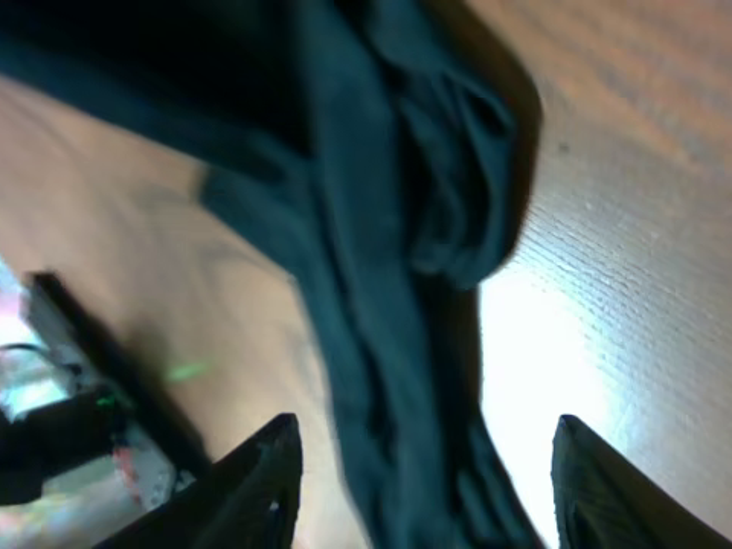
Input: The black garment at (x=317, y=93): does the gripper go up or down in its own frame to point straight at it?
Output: Up.
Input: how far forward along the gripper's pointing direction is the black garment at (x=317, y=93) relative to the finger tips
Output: About 0.223 m.
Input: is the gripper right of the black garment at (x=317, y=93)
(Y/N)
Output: Y.
